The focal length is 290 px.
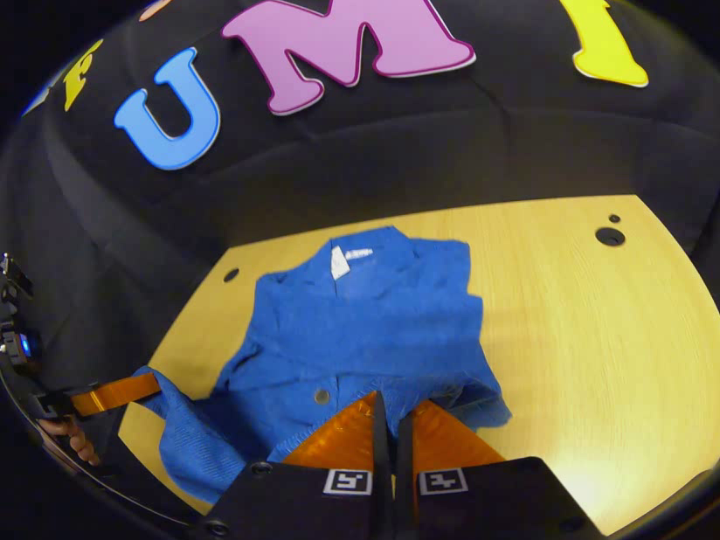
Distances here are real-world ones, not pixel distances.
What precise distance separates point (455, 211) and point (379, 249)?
7.42 inches

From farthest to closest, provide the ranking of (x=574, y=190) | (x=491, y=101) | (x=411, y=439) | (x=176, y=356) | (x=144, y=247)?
1. (x=144, y=247)
2. (x=176, y=356)
3. (x=574, y=190)
4. (x=491, y=101)
5. (x=411, y=439)

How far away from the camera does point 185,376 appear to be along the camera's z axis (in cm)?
44.9

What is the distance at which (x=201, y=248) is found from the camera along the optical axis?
0.830 m

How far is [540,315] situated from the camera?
0.295 m

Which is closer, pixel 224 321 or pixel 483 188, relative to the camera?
pixel 483 188

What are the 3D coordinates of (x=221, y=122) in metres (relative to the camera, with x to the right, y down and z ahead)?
(-0.285, -0.338, 0.437)

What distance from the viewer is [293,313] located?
46.7cm

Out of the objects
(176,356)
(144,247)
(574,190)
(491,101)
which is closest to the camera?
(491,101)

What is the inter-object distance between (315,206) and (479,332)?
1.544 feet

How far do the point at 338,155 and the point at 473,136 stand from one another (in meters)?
0.250

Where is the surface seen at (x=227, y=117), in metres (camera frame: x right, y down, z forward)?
(-0.268, -0.343, 0.428)

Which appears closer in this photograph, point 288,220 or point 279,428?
point 279,428

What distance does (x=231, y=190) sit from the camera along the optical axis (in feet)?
1.975

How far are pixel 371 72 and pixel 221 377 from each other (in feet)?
2.013

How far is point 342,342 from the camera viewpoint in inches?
14.81

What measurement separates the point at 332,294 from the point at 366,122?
13.54 inches

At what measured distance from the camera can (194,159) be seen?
51.0cm

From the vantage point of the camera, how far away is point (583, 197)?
42.6 cm

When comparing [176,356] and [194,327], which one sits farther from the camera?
[194,327]

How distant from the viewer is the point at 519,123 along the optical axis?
1.140 ft

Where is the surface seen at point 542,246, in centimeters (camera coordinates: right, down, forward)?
(29.4, -4.6, 38.2)

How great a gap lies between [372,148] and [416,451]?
1.656 feet
